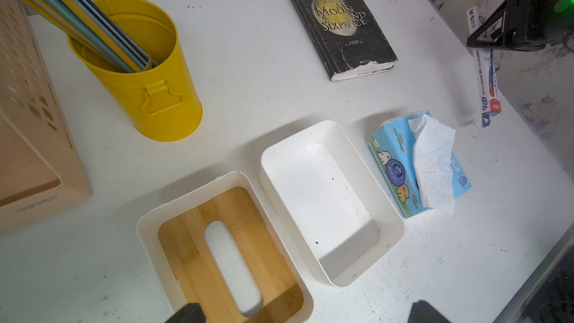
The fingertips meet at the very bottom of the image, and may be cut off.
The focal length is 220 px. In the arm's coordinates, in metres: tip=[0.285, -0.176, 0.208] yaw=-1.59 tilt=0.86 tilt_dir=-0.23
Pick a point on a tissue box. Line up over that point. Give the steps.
Tissue box: pixel (392, 141)
Spot straight below the gripper: (272, 290)
Error right in the picture ≈ 0.163 m
Error up in the picture ≈ 0.188 m
Picture right, in the arm's axes = (cos(yaw), sin(yaw)) = (cos(-1.59), sin(-1.59)) = (-0.019, -1.000)
Picture up, in the arm's axes = (-sin(yaw), cos(yaw)) = (1.000, -0.019)
Move = error right × picture right + error up × picture up = 0.163 × (-0.019, -1.000) + 0.188 × (1.000, -0.019) = (0.185, -0.167) m
New position = tip + move = (0.285, -0.176) + (0.185, -0.167) = (0.470, -0.343) m
Length of the move = √(0.185² + (-0.167)²) = 0.249 m
Already lined up (within 0.02 m)? 0.249 ≥ 0.02, so no
